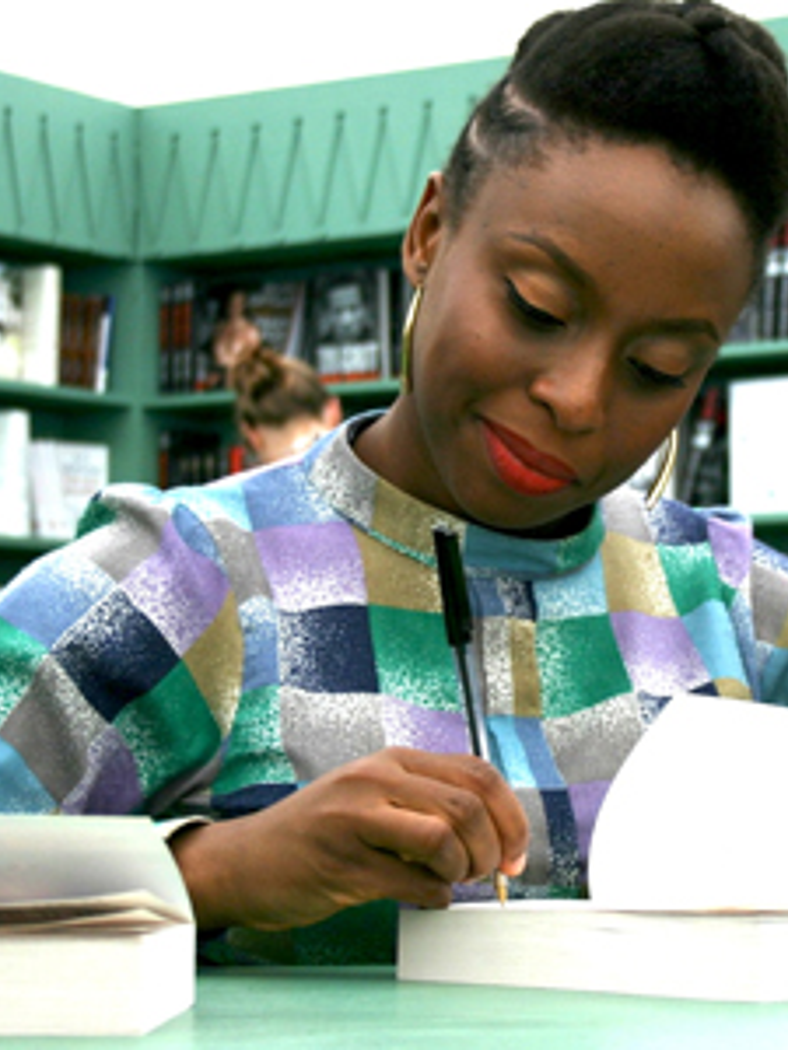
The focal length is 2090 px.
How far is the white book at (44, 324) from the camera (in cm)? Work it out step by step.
Endpoints: (41, 265), (41, 384)
Physical size: about 29.7 cm
Size in pixels = 384 - 265 = 119 px
Distance = focal length * physical size / size in pixels = 2090 * 29.7 / 119 = 521.6 cm
